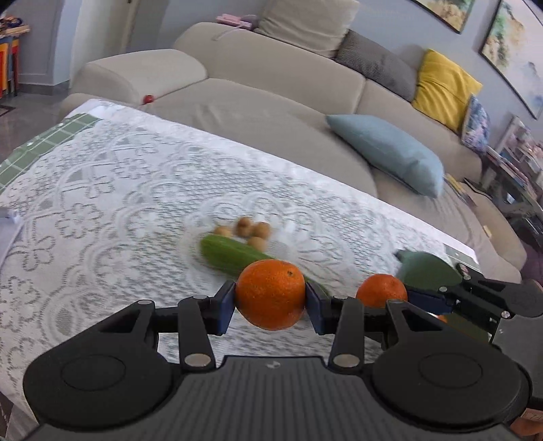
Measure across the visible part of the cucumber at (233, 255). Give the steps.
True size ≈ 3.8 cm
Endpoints: (225, 273), (240, 242)
Size in pixels = sqrt((240 - 225)^2 + (273 - 242)^2) = 34 px
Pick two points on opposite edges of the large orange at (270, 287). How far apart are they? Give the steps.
True size ≈ 4.1 cm
Endpoints: (270, 259), (270, 330)
Size in pixels = 330 - 259 = 71 px
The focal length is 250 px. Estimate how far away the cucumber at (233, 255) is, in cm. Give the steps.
Distance from the camera = focal length * true size / size in pixels = 250 * 3.8 / 34 = 27.9 cm
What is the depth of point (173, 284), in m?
0.252
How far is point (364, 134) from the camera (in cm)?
73.8
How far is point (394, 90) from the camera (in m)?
1.093
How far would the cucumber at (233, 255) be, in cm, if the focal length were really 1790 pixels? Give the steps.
Distance from the camera = focal length * true size / size in pixels = 1790 * 3.8 / 34 = 200.1 cm
